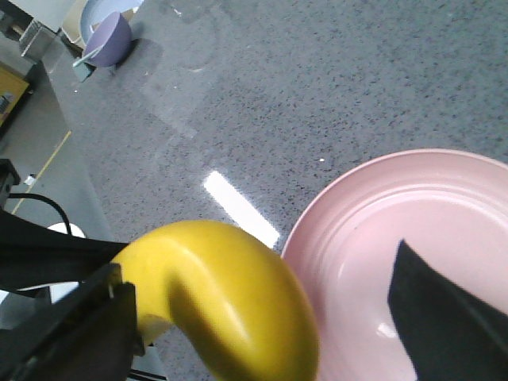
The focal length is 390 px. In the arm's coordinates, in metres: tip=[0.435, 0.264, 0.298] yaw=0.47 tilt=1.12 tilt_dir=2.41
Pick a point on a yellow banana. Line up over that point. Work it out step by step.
Yellow banana: at (203, 277)
Spot straight below the gripper: (261, 288)
Error right in the image ≈ -0.010 m
Error up in the image ≈ 0.002 m
Image right, in the arm's axes = (cos(yaw), sin(yaw)) = (cos(0.47), sin(0.47)) = (0.892, 0.453)
Image up, in the arm's axes = (-sin(yaw), cos(yaw)) = (-0.453, 0.892)
Move = error right × image right + error up × image up = -0.010 × (0.892, 0.453) + 0.002 × (-0.453, 0.892) = (-0.010, -0.003) m
Target = tip + move = (0.435, 0.264) + (-0.010, -0.003) = (0.425, 0.261) m
Distance to move = √((-0.010)² + (-0.003)²) = 0.010 m
Lined up to begin with (within 0.02 m)? 0.010 < 0.02, so yes
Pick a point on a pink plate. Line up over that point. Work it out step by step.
Pink plate: at (440, 200)
Spot straight below the gripper: (261, 288)
Error right in the image ≈ 0.032 m
Error up in the image ≈ 0.105 m
Image right, in the arm's axes = (cos(yaw), sin(yaw)) = (cos(0.47), sin(0.47)) = (0.892, 0.453)
Image up, in the arm's axes = (-sin(yaw), cos(yaw)) = (-0.453, 0.892)
Move = error right × image right + error up × image up = 0.032 × (0.892, 0.453) + 0.105 × (-0.453, 0.892) = (-0.019, 0.108) m
Target = tip + move = (0.435, 0.264) + (-0.019, 0.108) = (0.416, 0.372) m
Distance to move = √((-0.019)² + 0.108²) = 0.110 m
Lined up to begin with (within 0.02 m)? 0.110 ≥ 0.02, so no
